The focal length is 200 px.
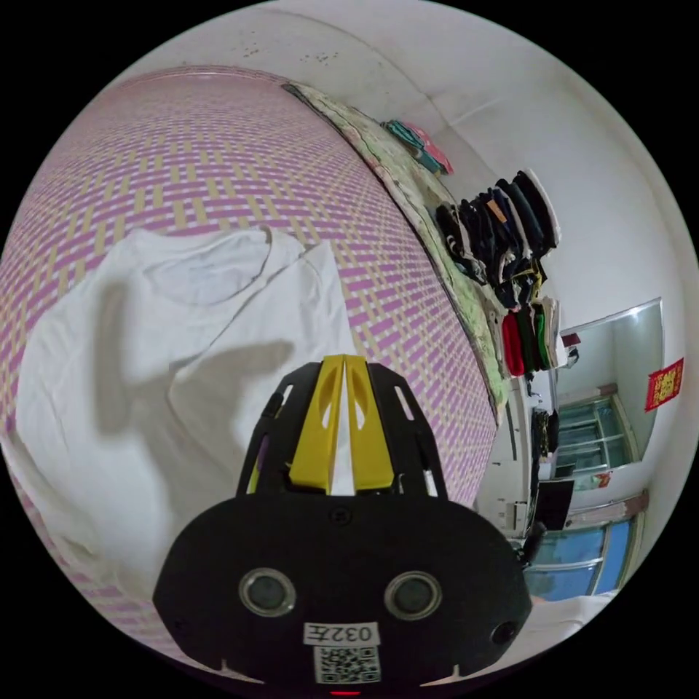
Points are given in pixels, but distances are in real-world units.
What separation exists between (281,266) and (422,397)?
297 millimetres

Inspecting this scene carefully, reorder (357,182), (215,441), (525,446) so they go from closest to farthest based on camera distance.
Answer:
(215,441)
(357,182)
(525,446)

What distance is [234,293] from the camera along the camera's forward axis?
0.183 meters

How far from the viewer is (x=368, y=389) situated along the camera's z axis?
9.6 centimetres

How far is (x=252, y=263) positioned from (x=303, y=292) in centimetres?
7.0

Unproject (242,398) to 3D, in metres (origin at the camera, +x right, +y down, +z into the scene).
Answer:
(-0.098, 0.039, 0.167)

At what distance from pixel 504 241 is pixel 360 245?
0.527m

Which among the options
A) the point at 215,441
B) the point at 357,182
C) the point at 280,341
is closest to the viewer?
the point at 215,441

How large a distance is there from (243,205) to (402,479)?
13.08 inches

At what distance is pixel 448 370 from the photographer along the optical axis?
16.76 inches

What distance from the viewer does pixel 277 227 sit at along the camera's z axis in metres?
0.238

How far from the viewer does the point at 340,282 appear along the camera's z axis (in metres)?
0.283

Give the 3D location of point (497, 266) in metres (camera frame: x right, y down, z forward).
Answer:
(0.548, -0.334, 0.611)

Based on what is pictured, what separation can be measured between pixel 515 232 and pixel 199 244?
80.7cm

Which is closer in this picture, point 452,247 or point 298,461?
point 298,461

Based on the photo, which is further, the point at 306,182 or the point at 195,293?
the point at 306,182

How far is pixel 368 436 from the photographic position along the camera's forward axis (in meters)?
0.075

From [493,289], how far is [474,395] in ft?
2.627

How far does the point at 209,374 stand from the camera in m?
0.153

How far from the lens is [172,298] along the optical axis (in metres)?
0.141

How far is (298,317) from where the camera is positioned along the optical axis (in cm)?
22.3

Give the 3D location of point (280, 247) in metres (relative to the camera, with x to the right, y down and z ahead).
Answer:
(-0.090, -0.137, 0.229)

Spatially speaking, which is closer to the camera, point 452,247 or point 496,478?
point 452,247
